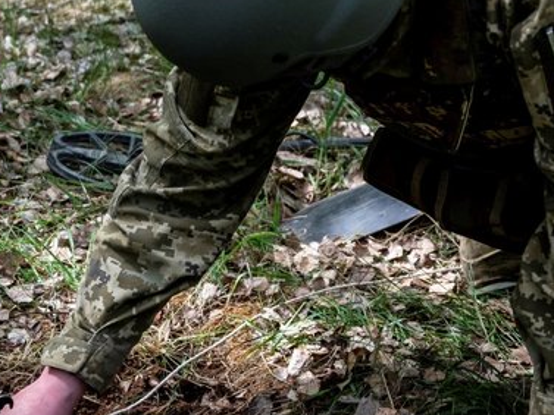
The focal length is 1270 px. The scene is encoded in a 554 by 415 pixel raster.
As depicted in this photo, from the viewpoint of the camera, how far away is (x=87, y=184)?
3866 millimetres

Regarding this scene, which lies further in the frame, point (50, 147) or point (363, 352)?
point (50, 147)

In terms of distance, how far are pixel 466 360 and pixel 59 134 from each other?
1.65 metres

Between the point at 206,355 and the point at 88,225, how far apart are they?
698 millimetres

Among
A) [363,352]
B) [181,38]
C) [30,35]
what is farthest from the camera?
[30,35]

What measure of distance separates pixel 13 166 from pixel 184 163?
1657 millimetres

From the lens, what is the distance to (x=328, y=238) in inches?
145

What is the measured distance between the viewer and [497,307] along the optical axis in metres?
3.27

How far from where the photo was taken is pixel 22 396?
268 cm

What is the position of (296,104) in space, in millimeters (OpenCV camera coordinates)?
(39, -207, 2560)

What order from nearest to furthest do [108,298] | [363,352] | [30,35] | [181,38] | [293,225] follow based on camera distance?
[181,38], [108,298], [363,352], [293,225], [30,35]

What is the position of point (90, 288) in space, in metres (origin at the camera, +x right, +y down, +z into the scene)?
(-0.38, 0.17, 2.65)

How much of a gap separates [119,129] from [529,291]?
214cm

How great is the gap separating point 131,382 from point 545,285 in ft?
3.93

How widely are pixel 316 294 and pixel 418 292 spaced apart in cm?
27

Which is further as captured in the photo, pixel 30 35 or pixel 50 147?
pixel 30 35

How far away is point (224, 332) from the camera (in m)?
3.30

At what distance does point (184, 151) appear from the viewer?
257cm

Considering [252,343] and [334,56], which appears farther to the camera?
[252,343]

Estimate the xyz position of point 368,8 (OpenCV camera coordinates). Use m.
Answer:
(0.15, -0.32, 2.01)

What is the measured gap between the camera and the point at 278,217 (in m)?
3.69

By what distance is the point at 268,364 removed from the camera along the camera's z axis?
3.18 m

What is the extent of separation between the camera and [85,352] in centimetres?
264
